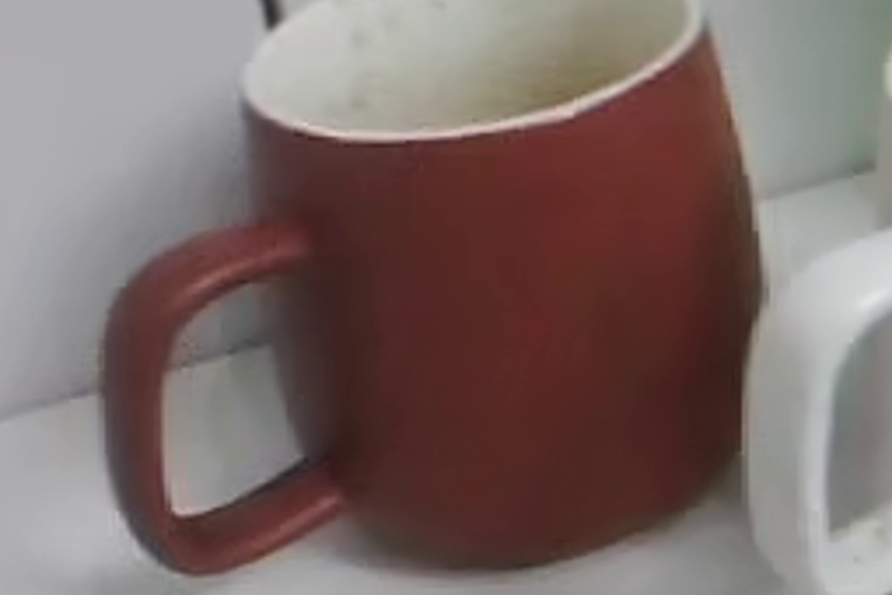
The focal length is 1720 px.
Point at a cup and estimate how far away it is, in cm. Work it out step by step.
Pixel: (501, 236)
Edge pixels: (142, 269), (757, 255)
Size in the image = √((757 − 142)² + (269 − 255)²) = 615 px
True size ≈ 10.2 cm
Depth = focal length × true size ÷ size in the image = 1720 × 10.2 ÷ 615 = 28.5 cm
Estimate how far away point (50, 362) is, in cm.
36.1
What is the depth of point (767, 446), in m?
0.234
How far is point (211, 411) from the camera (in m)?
0.353
